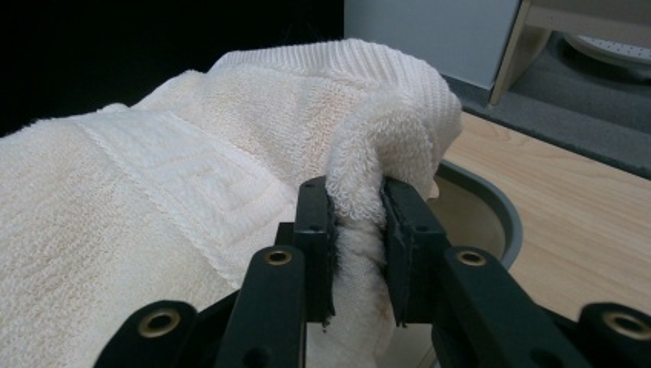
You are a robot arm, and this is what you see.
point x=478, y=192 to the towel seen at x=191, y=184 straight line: 157 millimetres
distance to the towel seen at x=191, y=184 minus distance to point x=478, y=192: -88 millimetres
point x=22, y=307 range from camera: 84 millimetres
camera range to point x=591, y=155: 1107 millimetres
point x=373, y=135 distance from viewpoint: 93 millimetres
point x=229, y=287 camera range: 84 millimetres
